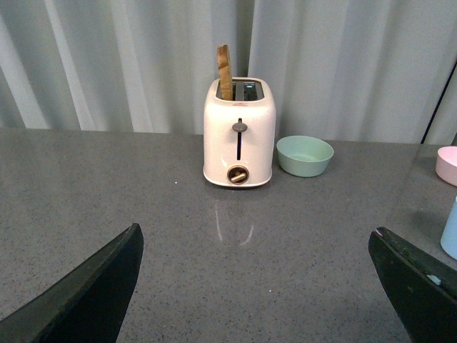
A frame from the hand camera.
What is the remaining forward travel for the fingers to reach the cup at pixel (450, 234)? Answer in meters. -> 0.234 m
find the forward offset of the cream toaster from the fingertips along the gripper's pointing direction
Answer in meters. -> 0.347 m
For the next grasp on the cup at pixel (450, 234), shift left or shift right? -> Right
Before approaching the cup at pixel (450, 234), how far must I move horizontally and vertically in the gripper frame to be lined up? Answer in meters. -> Right 0.313 m and down 0.209 m
